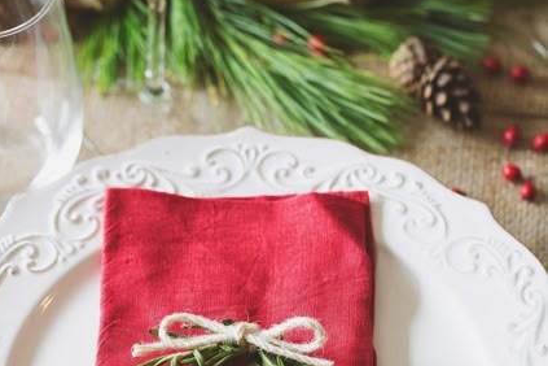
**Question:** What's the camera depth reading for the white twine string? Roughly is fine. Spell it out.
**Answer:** seventy-three centimetres

